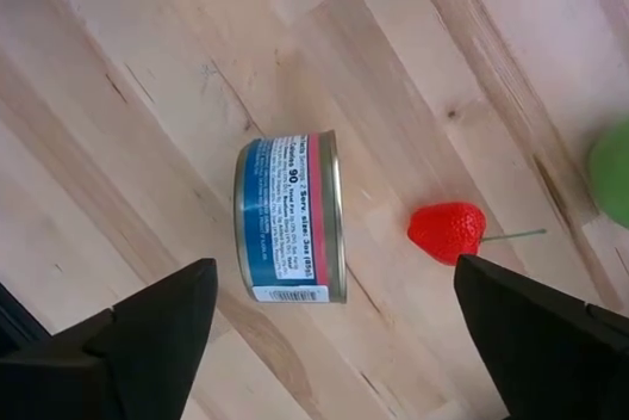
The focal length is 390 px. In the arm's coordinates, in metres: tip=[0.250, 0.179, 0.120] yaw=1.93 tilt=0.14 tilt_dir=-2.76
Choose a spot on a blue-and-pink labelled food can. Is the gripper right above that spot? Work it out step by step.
Blue-and-pink labelled food can: pixel (288, 204)
Where the gripper would land: (335, 232)
Error right in the image ≈ -0.019 m
Error up in the image ≈ 0.010 m
Image right, in the arm's axes = (cos(yaw), sin(yaw)) = (cos(1.93), sin(1.93)) = (-0.352, 0.936)
Image up, in the arm's axes = (-sin(yaw), cos(yaw)) = (-0.936, -0.352)
Move = error right × image right + error up × image up = -0.019 × (-0.352, 0.936) + 0.010 × (-0.936, -0.352) = (-0.003, -0.021) m
Goal = tip + move = (0.250, 0.179) + (-0.003, -0.021) = (0.247, 0.158) m
Distance to move = √((-0.003)² + (-0.021)²) = 0.021 m
Lined up (within 0.02 m)? 0.021 ≥ 0.02, so no
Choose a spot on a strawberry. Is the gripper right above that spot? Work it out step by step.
Strawberry: pixel (447, 226)
Where the gripper would land: (335, 232)
Error right in the image ≈ 0.066 m
Error up in the image ≈ -0.012 m
Image right, in the arm's axes = (cos(yaw), sin(yaw)) = (cos(1.93), sin(1.93)) = (-0.352, 0.936)
Image up, in the arm's axes = (-sin(yaw), cos(yaw)) = (-0.936, -0.352)
Move = error right × image right + error up × image up = 0.066 × (-0.352, 0.936) + (-0.012) × (-0.936, -0.352) = (-0.012, 0.066) m
Goal = tip + move = (0.250, 0.179) + (-0.012, 0.066) = (0.238, 0.245) m
Distance to move = √((-0.012)² + 0.066²) = 0.067 m
Lined up (within 0.02 m)? 0.067 ≥ 0.02, so no
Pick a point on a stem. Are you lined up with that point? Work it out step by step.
Stem: pixel (537, 232)
Where the gripper would land: (335, 232)
Error right in the image ≈ 0.136 m
Error up in the image ≈ -0.023 m
Image right, in the arm's axes = (cos(yaw), sin(yaw)) = (cos(1.93), sin(1.93)) = (-0.352, 0.936)
Image up, in the arm's axes = (-sin(yaw), cos(yaw)) = (-0.936, -0.352)
Move = error right × image right + error up × image up = 0.136 × (-0.352, 0.936) + (-0.023) × (-0.936, -0.352) = (-0.026, 0.135) m
Goal = tip + move = (0.250, 0.179) + (-0.026, 0.135) = (0.224, 0.314) m
Distance to move = √((-0.026)² + 0.135²) = 0.137 m
Lined up (within 0.02 m)? 0.137 ≥ 0.02, so no
